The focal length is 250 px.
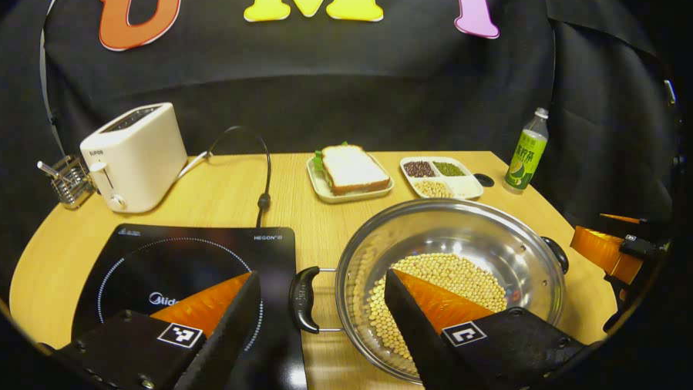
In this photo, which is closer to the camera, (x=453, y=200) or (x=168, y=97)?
(x=453, y=200)

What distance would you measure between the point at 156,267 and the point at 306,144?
517 millimetres

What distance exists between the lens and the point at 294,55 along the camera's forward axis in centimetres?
49.7

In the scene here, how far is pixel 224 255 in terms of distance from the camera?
241 mm

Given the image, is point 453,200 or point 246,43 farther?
point 246,43

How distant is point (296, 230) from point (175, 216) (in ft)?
0.693

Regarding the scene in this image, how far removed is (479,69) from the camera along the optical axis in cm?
55.3

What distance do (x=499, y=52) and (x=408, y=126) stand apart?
1.398 ft

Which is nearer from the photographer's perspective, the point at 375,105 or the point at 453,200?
the point at 453,200

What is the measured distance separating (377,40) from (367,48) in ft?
0.124

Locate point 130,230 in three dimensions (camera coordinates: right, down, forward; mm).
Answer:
(-291, 66, 238)

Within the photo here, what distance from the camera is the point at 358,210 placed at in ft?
1.305

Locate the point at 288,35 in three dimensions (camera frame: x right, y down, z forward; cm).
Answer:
(-13.2, -43.0, 46.2)

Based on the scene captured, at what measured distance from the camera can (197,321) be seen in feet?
0.271

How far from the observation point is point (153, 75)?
1.347ft

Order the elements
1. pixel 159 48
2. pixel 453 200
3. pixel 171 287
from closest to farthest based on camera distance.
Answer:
pixel 171 287 < pixel 453 200 < pixel 159 48

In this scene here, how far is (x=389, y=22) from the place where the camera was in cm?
46.3

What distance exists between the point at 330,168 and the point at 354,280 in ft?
0.839

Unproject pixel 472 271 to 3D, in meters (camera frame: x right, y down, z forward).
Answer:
(0.161, 0.114, 0.272)

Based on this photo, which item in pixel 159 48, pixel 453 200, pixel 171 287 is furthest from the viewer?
pixel 159 48

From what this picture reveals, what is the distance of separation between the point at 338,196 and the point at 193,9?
0.620 m

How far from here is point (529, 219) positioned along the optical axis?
0.366m

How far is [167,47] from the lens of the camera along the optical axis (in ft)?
1.243
